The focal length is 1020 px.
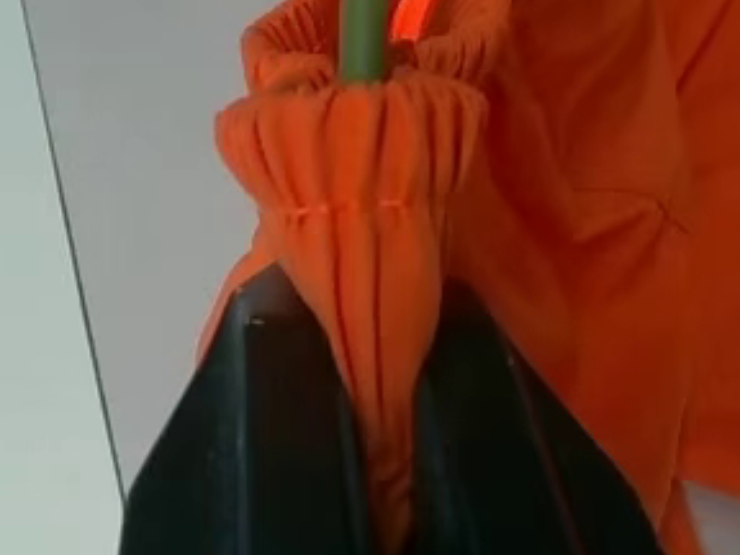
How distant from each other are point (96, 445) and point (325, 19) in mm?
287

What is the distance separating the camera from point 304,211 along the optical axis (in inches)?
2.82

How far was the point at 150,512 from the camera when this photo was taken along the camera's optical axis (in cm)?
6.4

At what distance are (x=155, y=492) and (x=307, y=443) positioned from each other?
0.01m

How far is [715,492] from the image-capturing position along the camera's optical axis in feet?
0.82

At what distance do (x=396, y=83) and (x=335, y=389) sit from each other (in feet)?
0.07

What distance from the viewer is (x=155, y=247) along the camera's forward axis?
1.177 feet

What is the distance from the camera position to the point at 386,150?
0.233ft

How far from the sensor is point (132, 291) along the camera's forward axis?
1.178 feet

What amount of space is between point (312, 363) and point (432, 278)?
0.035ft

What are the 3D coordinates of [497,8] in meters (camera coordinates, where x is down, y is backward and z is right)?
(-0.024, -0.092, 0.011)

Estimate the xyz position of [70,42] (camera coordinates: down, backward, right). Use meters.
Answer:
(-0.098, -0.408, -0.124)

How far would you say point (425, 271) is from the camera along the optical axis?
0.07 meters

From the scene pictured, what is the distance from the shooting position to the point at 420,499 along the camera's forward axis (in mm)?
69

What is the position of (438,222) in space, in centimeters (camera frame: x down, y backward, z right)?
(-0.4, -7.4, 0.5)

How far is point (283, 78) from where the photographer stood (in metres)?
0.08
